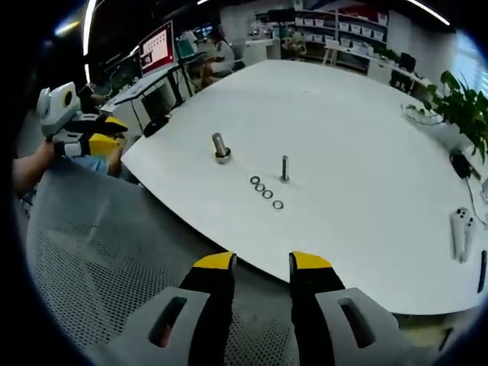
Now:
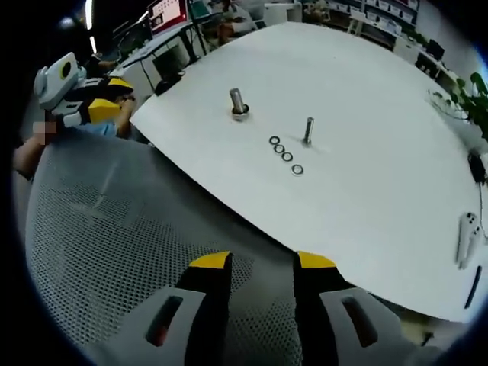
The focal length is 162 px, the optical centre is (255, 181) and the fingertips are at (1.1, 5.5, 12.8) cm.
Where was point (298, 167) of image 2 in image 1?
[279, 202]
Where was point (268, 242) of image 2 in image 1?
[263, 278]
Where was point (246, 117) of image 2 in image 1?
[228, 159]
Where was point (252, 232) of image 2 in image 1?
[246, 270]
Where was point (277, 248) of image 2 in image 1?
[271, 282]
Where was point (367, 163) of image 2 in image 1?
[344, 190]
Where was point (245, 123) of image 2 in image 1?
[227, 165]
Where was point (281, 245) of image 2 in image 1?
[275, 278]
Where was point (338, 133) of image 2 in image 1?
[314, 166]
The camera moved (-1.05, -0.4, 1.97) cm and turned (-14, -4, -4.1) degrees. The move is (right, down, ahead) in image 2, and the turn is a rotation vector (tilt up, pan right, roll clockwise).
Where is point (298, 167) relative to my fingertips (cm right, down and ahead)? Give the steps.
Match in image 1: (279, 202)
Lens distortion: small
With the camera's turn undone = (279, 202) rotated by (14, 4, 4.1) degrees = (290, 164)
Parallax in x = 290 − 298 = -8 px, too small to triangulate
Depth by eye ≈ 24.8 cm
Right of the camera ≈ 6.8 cm
Down from the camera ≈ -2.3 cm
Offset = (right, down, depth) − fingertips = (6.8, -2.3, 24.8) − (1.1, 5.5, 12.8) = (5.7, -7.8, 12.0) cm
Would closing now pinch that exact spot? no
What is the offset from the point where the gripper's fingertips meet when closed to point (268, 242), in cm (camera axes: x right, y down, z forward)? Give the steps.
Match in image 1: (263, 278)
Lens distortion: too large to triangulate
Depth by eye ≈ 21.5 cm
Right of the camera ≈ 1.8 cm
Down from the camera ≈ 8.6 cm
Offset = (right, down, depth) − fingertips = (1.8, 8.6, 21.5) − (1.1, 5.5, 12.8) = (0.7, 3.1, 8.7) cm
Would closing now pinch that exact spot? no
